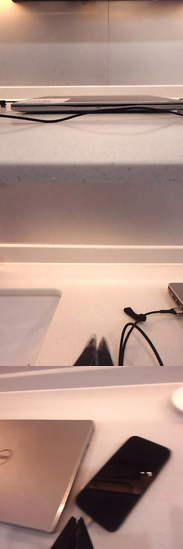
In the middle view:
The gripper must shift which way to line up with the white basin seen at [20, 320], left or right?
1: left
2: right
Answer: 1
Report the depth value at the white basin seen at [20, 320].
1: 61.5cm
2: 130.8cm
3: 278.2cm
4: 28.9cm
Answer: 4
